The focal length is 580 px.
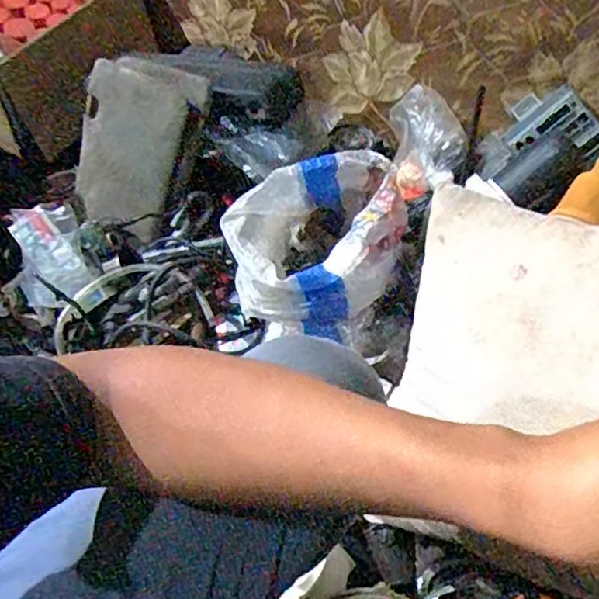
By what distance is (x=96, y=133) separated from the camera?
0.808m

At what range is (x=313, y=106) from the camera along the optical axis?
88.4 centimetres

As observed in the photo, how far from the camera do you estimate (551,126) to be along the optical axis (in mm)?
778

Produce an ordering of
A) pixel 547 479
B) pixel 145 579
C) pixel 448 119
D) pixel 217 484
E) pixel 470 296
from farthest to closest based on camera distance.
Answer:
pixel 448 119, pixel 470 296, pixel 145 579, pixel 217 484, pixel 547 479

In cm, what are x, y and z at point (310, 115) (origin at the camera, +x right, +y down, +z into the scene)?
(1.7, -27.9, 87.1)

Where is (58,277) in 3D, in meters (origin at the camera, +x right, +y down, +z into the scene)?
(-0.326, -0.030, 0.780)

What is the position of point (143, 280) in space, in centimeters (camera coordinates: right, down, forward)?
(-21.8, -2.6, 80.3)

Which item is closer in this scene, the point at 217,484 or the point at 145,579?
the point at 217,484

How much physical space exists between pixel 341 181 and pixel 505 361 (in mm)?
350

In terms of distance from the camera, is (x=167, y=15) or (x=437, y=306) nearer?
(x=437, y=306)

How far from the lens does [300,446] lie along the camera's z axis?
0.291 meters

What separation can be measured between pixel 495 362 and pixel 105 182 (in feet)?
1.909

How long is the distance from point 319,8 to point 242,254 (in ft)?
1.465

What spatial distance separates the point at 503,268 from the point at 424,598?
37.7cm

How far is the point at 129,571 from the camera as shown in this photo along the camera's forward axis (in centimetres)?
37.8

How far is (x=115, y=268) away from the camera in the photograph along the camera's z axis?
80.1 cm

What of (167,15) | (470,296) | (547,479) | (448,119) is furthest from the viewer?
(167,15)

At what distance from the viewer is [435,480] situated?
0.842 ft

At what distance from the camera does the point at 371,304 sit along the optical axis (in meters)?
0.758

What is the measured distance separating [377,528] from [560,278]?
13.35 inches

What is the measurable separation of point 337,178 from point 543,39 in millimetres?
332

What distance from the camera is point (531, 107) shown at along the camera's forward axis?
0.801 m

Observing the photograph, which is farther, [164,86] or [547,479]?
[164,86]
